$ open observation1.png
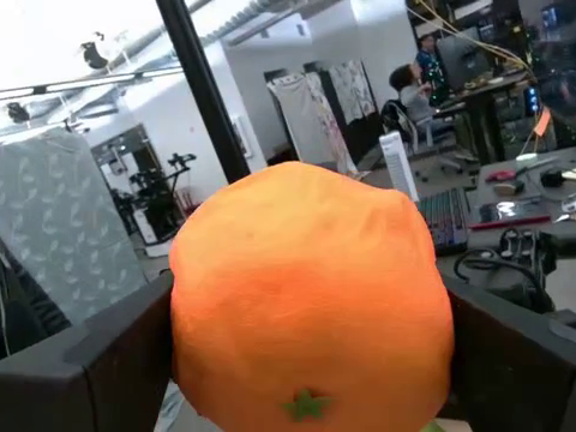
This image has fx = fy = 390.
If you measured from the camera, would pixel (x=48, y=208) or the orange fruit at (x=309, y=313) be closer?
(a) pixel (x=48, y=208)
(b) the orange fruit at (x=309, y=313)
(b)
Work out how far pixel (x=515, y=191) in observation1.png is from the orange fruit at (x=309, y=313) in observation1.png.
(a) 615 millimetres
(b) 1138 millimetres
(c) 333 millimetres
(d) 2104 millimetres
(b)
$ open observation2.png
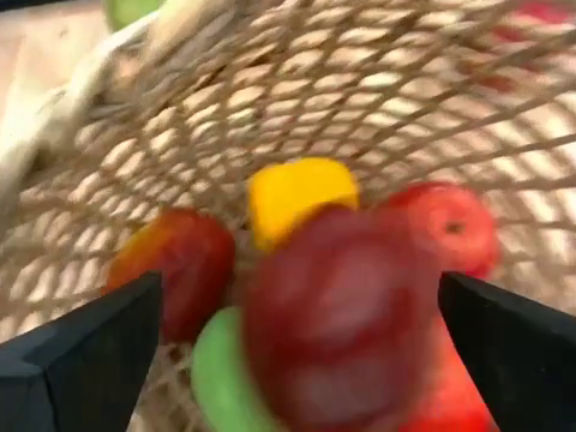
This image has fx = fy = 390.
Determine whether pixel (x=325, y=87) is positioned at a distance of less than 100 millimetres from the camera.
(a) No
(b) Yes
(a)
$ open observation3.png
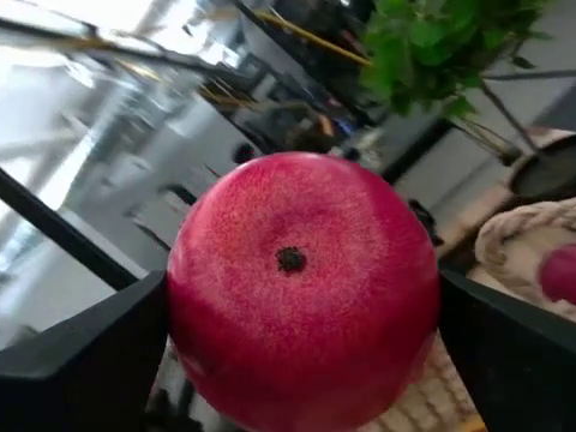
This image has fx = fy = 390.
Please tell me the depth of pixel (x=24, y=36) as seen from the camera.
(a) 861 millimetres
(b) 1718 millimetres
(b)
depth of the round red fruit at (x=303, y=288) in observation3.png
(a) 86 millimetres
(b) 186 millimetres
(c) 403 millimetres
(a)
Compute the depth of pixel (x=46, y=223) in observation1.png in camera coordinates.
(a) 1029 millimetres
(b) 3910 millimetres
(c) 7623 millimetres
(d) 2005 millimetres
(d)
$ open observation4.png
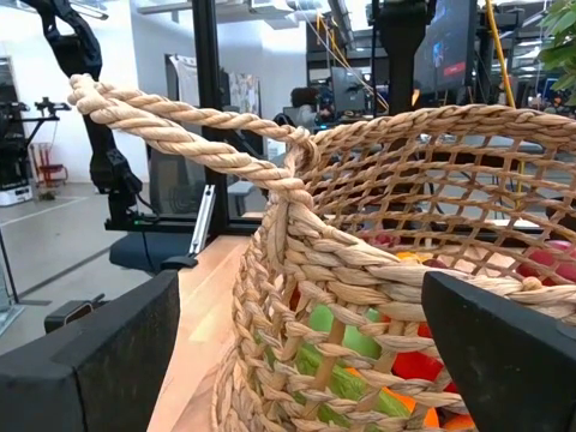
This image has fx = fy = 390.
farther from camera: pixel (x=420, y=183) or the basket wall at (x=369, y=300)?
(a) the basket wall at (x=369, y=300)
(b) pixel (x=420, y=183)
(b)
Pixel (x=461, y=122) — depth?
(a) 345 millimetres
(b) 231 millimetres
(a)
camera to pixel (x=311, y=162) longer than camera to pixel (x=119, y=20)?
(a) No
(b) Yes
(a)
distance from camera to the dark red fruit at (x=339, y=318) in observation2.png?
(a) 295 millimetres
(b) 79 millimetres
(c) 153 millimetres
(c)
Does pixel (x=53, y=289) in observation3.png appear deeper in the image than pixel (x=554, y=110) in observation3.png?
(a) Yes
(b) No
(a)
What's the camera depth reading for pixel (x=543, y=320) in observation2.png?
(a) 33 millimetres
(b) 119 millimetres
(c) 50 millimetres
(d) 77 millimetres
(d)
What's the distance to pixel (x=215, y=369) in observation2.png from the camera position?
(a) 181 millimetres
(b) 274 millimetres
(a)
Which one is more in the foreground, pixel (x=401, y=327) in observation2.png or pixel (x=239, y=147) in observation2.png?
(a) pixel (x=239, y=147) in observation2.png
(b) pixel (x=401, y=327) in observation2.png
(b)
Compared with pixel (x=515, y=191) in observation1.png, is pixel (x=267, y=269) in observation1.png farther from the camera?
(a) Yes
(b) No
(b)
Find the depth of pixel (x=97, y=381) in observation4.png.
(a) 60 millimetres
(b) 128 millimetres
(a)
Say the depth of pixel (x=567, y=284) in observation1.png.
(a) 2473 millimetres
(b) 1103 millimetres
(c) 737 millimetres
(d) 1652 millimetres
(c)
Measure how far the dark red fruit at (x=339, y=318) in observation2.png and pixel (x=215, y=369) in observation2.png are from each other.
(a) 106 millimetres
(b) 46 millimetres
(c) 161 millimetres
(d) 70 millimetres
(d)
